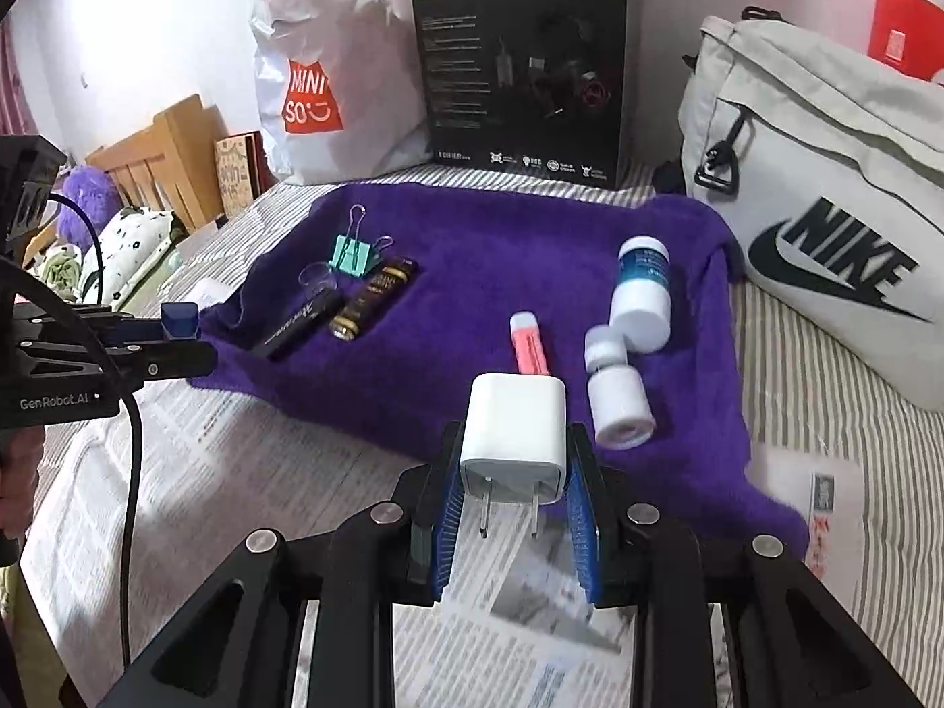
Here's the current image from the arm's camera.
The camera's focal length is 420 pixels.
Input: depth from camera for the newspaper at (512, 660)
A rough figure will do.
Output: About 13 cm.
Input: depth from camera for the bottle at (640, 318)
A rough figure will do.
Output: About 22 cm.
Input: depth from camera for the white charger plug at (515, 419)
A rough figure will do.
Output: About 11 cm.
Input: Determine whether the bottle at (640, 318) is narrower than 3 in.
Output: Yes.
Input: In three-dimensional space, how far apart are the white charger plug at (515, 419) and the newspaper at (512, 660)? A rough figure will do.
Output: About 12 cm.
